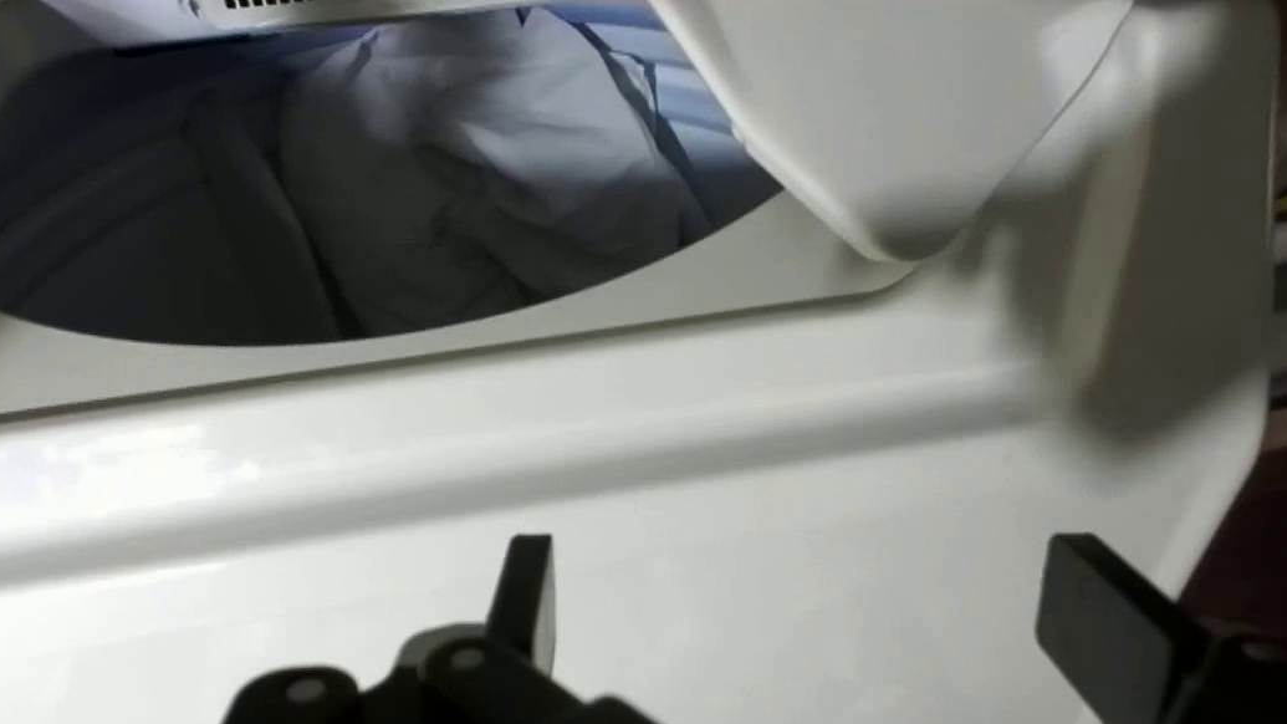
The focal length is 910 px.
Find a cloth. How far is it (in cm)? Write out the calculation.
Position in the image: (489, 190)
Edges: (311, 237), (624, 95)
Size in the image = √((624 − 311)² + (237 − 95)²) = 344 px
Real size ≈ 30.6 cm
Distance from the camera = focal length × real size ÷ size in the image = 910 × 30.6 ÷ 344 = 80.9 cm
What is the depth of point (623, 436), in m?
0.341
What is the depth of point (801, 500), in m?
0.348
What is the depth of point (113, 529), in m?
0.328
